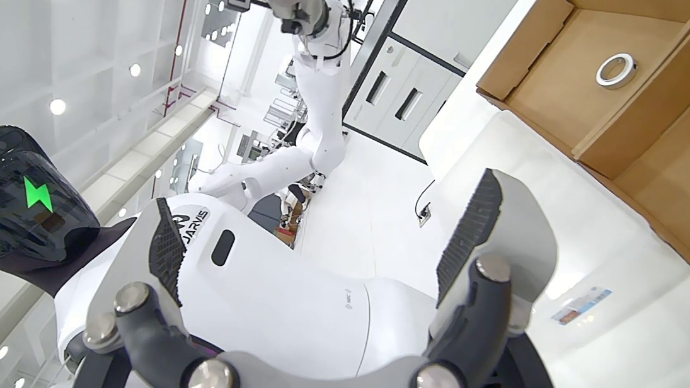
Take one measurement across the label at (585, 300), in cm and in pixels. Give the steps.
Actual span ≈ 6.6 cm
Endpoints: (556, 320), (603, 289)
Span in the image = √((603 − 556)² + (320 − 289)²) = 56 px
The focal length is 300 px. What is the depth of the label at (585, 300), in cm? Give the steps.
Depth = focal length × actual span ÷ span in the image = 300 × 6.6 ÷ 56 = 35.4 cm
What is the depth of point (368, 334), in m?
0.47
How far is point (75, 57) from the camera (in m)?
4.48
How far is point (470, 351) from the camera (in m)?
0.06
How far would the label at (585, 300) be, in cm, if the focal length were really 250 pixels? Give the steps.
Depth = focal length × actual span ÷ span in the image = 250 × 6.6 ÷ 56 = 29.5 cm
